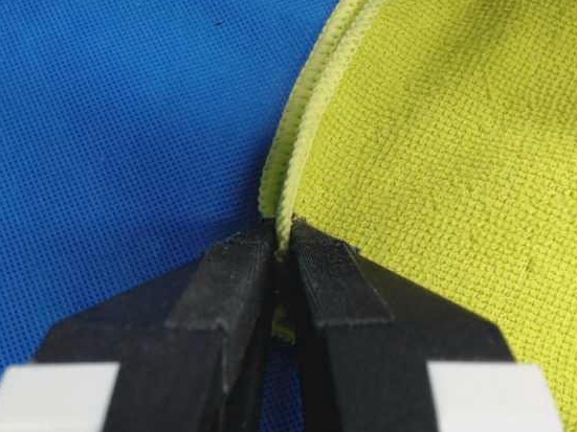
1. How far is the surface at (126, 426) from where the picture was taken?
about 6.3cm
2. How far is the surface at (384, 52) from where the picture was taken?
about 16.7cm
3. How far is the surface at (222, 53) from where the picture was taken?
about 15.4cm
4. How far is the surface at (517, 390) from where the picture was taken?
about 6.8cm
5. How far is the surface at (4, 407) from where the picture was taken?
about 6.6cm
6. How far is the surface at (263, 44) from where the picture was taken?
about 15.5cm
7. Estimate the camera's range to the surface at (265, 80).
about 15.2cm
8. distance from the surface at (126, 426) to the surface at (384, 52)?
about 12.6cm
